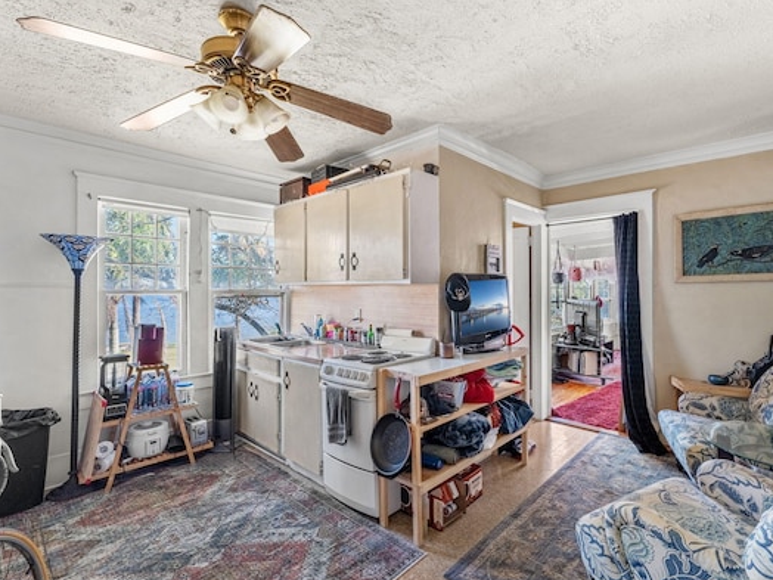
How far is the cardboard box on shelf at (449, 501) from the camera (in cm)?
234.0
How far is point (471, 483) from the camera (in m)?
2.527
